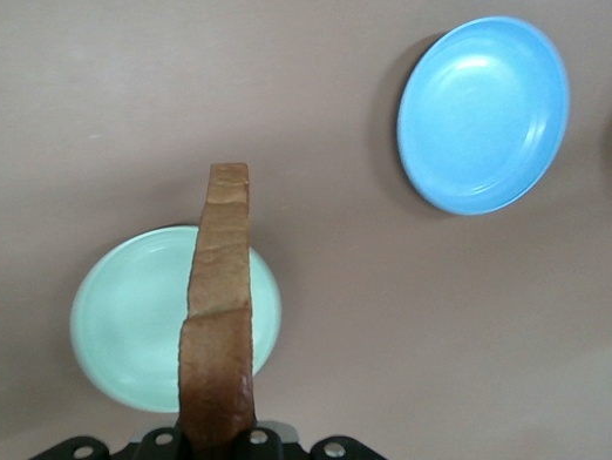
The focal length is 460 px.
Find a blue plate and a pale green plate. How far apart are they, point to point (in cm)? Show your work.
Blue plate: at (483, 115), depth ≈ 48.6 cm
Pale green plate: at (123, 320), depth ≈ 45.9 cm
Gap across the image ≈ 43.6 cm
Depth gap = 48.6 - 45.9 = 2.7 cm
Distance = √(gap across the image² + depth gap²) = √(43.6² + 2.7²) = 43.7 cm
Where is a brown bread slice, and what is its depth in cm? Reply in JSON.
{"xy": [221, 320], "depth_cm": 11.9}
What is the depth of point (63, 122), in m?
0.405
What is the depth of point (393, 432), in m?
0.581
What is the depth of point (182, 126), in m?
0.429
